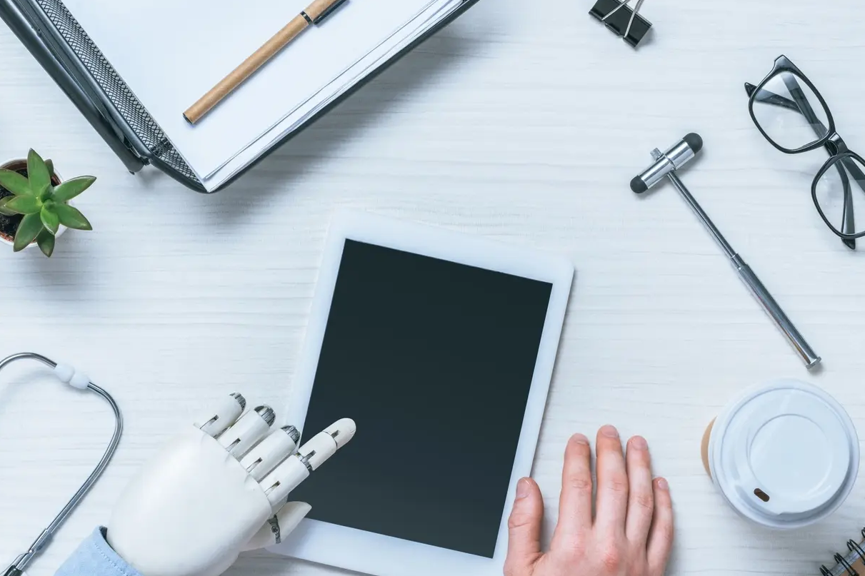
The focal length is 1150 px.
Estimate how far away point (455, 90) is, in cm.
77.9
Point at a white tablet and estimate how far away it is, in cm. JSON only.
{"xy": [423, 399], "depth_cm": 77.6}
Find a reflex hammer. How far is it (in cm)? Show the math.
Pixel: (736, 260)
Edge pixels: (656, 149), (814, 365)
Span in the image = √((814 - 656)² + (365 - 149)²) = 268 px
Real span ≈ 18.0 cm
Distance = focal length · real span / span in the image = 1150 · 18.0 / 268 = 77.2 cm
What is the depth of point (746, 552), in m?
0.781
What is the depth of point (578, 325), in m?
0.783
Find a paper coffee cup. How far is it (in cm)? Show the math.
Pixel: (783, 453)
Edge pixels: (703, 450), (858, 460)
Span in the image = √((858 - 703)² + (460 - 450)²) = 155 px
Real span ≈ 10.1 cm
Distance = focal length · real span / span in the image = 1150 · 10.1 / 155 = 74.9 cm
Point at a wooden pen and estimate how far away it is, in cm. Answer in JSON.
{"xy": [271, 48], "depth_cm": 72.7}
